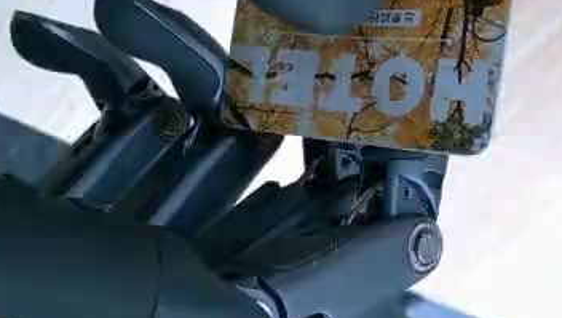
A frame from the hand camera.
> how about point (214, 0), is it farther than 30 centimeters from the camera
No
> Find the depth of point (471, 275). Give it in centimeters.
Approx. 32.0 centimeters
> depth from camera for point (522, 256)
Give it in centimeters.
Approx. 31.4 centimeters
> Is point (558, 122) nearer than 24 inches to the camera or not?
Yes
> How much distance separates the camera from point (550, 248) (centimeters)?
Approx. 31.1 centimeters
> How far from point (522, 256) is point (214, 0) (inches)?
Approx. 7.6 inches
